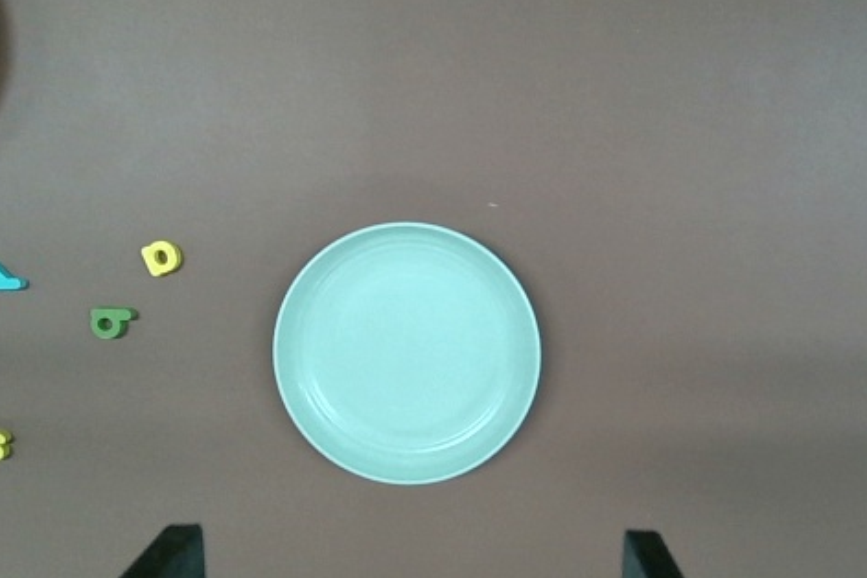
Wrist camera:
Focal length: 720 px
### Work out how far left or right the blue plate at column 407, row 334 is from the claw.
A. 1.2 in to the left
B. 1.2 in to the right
A. 1.2 in to the left

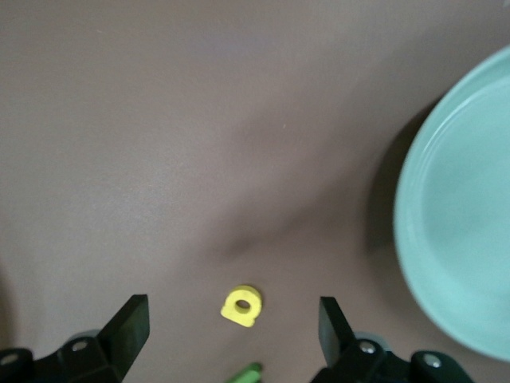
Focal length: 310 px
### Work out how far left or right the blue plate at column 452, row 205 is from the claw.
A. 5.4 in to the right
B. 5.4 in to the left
A. 5.4 in to the right

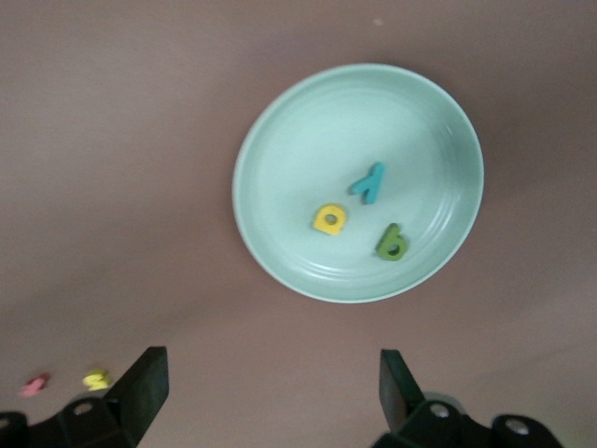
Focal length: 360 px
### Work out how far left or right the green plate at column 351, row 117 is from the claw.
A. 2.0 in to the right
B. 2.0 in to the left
A. 2.0 in to the right

